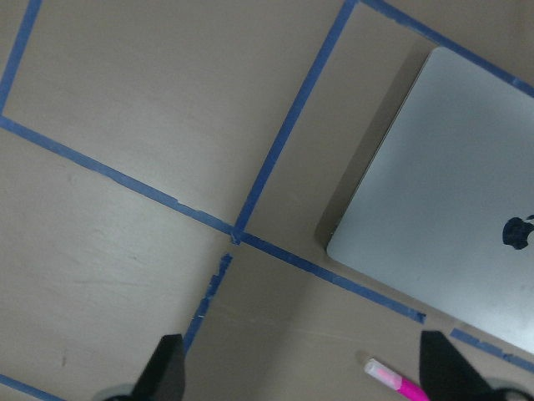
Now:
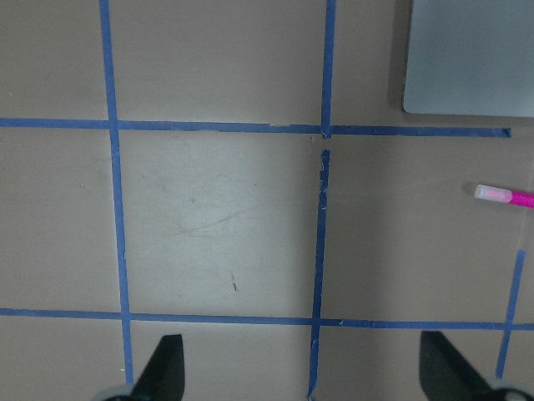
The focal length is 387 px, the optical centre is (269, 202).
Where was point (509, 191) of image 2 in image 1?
[400, 378]
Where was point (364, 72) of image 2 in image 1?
[302, 192]
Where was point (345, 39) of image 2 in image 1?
[296, 151]
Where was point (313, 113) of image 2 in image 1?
[230, 210]
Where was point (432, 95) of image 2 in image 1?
[361, 249]
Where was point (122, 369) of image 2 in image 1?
out of view
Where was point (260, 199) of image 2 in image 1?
[133, 277]
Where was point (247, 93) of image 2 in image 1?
[167, 157]
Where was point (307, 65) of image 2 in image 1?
[245, 158]
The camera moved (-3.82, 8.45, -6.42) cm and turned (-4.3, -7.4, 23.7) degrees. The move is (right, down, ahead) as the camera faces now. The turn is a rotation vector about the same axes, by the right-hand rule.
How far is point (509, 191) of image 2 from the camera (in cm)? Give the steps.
In image 1: (400, 378)
Lens distortion: small
Corrected for the turn = (400, 378) rotated by (4.3, 7.4, -23.7) degrees = (511, 275)
Parallax in y = 275 - 191 = 84 px
Pixels from centre = 275 - 202 = 73 px
Depth = (focal length × move down - pixels from centre × move ahead) / parallax = (387 × 8.45 - 73 × (-6.42)) / 84 = (3270.15 - (-468.66)) / 84 = 3738.81 / 84 = 44.5 cm
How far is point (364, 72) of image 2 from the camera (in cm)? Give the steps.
In image 1: (302, 192)
Lens distortion: small
Corrected for the turn = (302, 192) rotated by (4.3, 7.4, -23.7) degrees = (339, 140)
Parallax in y = 140 - 72 = 68 px
Pixels from centre = 140 - 202 = -62 px
Depth = (focal length × move down - pixels from centre × move ahead) / parallax = (387 × 8.45 - (-62) × (-6.42)) / 68 = (3270.15 - 398.04) / 68 = 2872.11 / 68 = 42.2 cm
